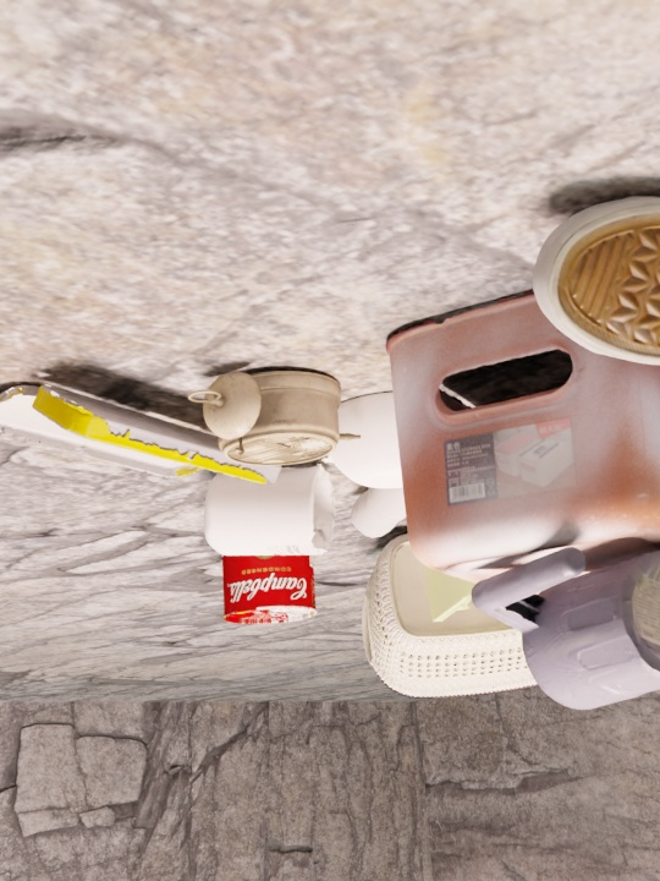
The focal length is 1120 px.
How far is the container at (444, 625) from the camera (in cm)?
126.3
